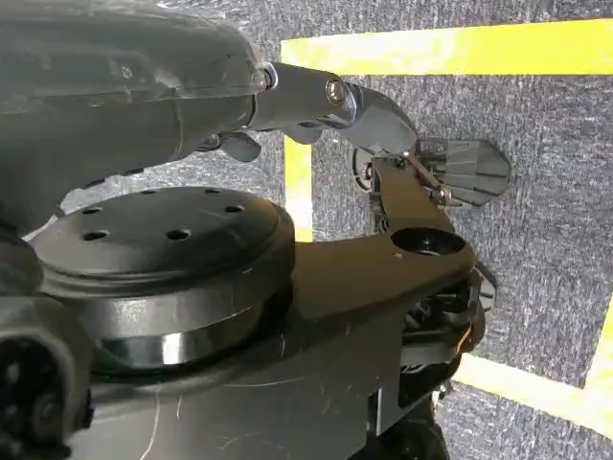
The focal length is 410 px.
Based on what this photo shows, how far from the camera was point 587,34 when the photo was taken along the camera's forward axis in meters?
0.411

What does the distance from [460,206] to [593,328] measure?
217 millimetres

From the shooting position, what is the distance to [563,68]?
1.409ft

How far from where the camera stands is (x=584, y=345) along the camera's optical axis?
49.8cm

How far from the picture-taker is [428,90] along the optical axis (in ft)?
1.650

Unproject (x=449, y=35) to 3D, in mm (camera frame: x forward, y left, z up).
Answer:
(474, -167, 227)

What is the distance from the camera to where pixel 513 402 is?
0.565 metres

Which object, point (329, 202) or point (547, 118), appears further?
point (329, 202)

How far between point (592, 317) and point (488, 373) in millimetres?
158

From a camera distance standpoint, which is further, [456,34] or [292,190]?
[292,190]

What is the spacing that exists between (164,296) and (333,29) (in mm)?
507

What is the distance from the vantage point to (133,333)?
0.418 feet

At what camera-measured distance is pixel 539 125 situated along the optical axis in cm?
45.6

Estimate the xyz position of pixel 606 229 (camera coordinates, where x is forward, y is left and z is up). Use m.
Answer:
(0.452, -0.338, 0.000)

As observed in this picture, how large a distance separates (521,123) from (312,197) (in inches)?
12.06

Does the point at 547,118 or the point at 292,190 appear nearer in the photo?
the point at 547,118

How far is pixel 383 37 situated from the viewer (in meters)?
0.510

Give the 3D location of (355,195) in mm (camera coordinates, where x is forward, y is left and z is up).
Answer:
(607, -73, 50)

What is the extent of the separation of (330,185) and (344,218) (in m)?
0.054

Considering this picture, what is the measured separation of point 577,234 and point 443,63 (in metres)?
0.254

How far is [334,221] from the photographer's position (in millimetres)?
640
